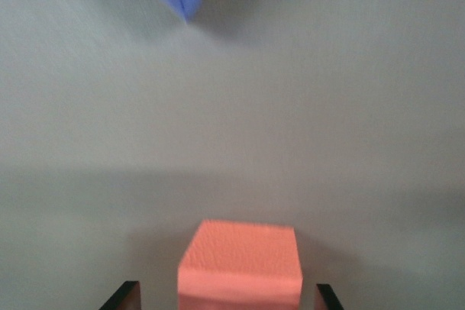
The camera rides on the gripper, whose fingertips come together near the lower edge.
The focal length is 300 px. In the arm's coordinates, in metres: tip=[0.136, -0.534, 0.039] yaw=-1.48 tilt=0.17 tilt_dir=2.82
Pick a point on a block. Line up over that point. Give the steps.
Block: at (240, 272)
Spot straight below the gripper: (228, 298)
Gap right in the image ≈ 0.009 m
Gap up in the image ≈ 0.026 m
Image right, in the arm's axes = (cos(yaw), sin(yaw)) = (cos(-1.48), sin(-1.48)) = (0.091, -0.996)
Image up, in the arm's axes = (-sin(yaw), cos(yaw)) = (0.996, 0.091)
Move = gap right × image right + gap up × image up = 0.009 × (0.091, -0.996) + 0.026 × (0.996, 0.091) = (0.027, -0.007) m
Goal = tip + move = (0.136, -0.534) + (0.027, -0.007) = (0.163, -0.541) m
Distance to move = √(0.027² + (-0.007)²) = 0.028 m
Lined up before the move (within 0.02 m)? 0.028 ≥ 0.02, so no
